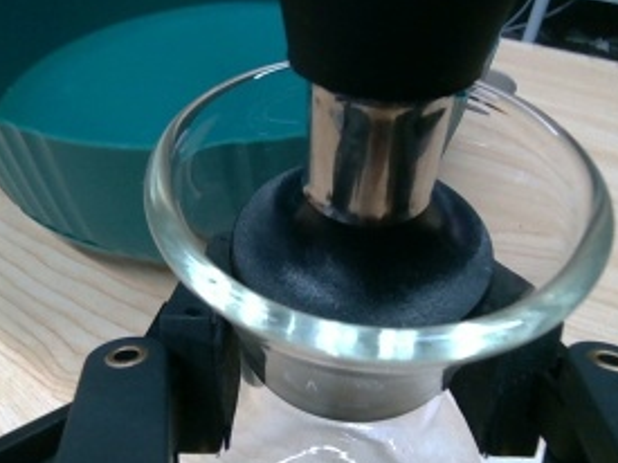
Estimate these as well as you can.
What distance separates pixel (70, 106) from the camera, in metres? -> The camera is 0.288 metres from pixel (70, 106).
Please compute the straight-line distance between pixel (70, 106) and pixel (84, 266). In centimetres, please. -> It's about 10.8 centimetres.
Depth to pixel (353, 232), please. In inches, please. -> Somewhere near 2.7 inches.
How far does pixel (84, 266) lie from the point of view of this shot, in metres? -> Maybe 0.239 metres.
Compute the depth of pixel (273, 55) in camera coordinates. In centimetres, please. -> It's about 33.4 centimetres away.
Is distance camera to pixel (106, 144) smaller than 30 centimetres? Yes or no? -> yes
